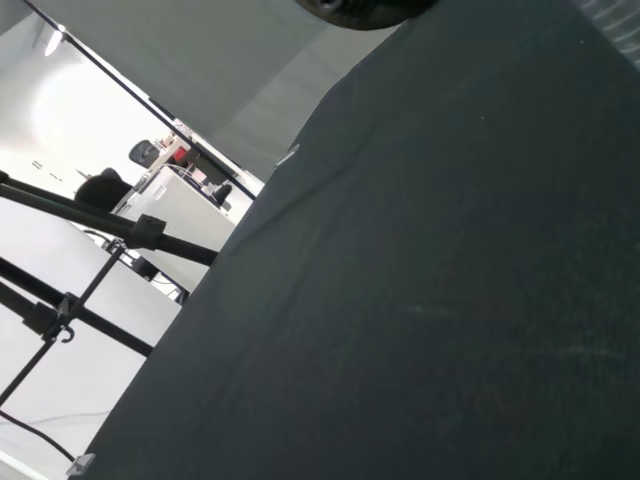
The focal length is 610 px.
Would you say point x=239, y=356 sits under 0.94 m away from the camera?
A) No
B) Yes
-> B) Yes
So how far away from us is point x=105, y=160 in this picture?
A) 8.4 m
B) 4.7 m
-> A) 8.4 m
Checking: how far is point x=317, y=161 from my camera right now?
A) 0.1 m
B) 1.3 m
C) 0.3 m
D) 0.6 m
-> D) 0.6 m
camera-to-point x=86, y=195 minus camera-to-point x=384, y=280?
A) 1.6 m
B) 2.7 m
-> B) 2.7 m
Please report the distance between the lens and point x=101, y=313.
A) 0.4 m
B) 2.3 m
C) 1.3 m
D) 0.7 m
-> B) 2.3 m
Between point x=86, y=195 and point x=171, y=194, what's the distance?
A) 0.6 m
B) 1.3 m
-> A) 0.6 m
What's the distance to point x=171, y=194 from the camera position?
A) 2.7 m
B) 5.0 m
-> A) 2.7 m
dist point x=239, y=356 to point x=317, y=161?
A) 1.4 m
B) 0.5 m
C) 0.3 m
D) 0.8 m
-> C) 0.3 m
